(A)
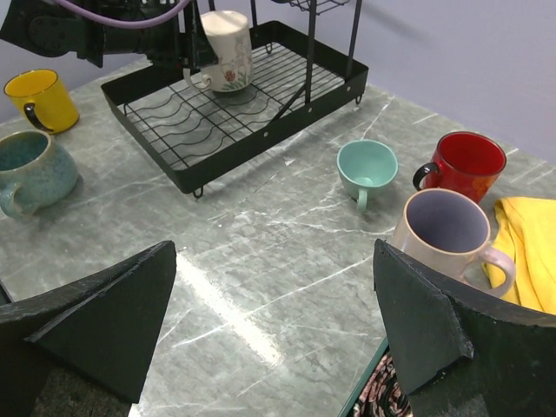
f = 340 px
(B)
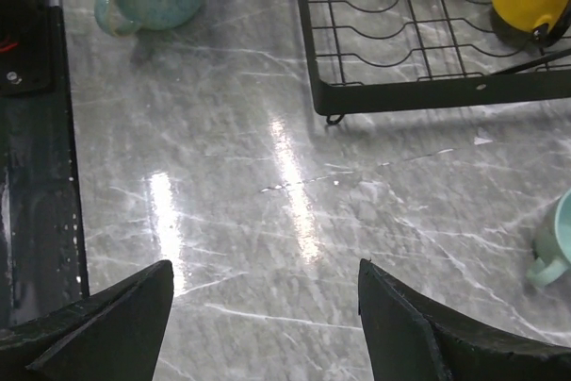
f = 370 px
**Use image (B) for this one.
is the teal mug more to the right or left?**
left

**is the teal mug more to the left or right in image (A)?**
right

